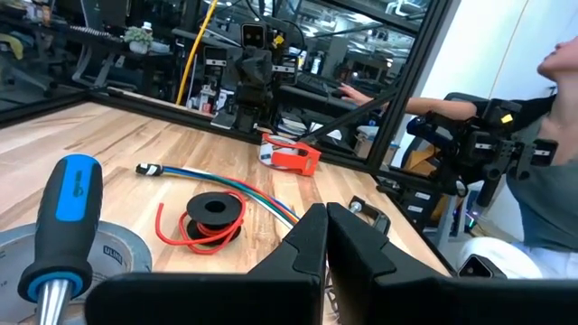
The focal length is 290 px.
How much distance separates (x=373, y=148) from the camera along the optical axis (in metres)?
0.803

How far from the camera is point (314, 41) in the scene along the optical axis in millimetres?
3727

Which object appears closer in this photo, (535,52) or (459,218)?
(459,218)

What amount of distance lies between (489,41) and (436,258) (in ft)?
10.514

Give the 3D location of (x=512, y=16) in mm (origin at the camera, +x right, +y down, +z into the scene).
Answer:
(2095, -1412, 2749)

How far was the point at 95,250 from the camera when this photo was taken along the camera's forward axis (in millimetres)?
221

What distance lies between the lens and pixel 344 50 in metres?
3.749

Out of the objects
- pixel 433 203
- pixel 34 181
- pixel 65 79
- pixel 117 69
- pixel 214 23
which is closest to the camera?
pixel 34 181

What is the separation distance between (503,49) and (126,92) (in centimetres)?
337.4

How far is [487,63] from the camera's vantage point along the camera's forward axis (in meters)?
2.892

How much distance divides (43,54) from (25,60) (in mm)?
159

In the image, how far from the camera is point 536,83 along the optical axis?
2.881 m

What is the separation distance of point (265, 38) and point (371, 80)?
139.00 inches

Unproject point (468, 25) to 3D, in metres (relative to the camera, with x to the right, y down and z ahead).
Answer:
(1.739, -1.377, 2.854)

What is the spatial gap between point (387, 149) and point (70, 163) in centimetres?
71.5

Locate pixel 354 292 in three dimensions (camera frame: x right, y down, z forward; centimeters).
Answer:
(1.5, 3.0, 6.9)

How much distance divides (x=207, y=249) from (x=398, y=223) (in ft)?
1.264

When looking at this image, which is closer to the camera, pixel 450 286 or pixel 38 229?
pixel 450 286

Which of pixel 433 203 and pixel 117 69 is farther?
pixel 117 69

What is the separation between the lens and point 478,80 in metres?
2.943

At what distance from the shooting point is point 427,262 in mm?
470

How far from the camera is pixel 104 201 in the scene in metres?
0.370

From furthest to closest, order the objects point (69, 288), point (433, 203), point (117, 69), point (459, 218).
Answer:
point (117, 69)
point (459, 218)
point (433, 203)
point (69, 288)
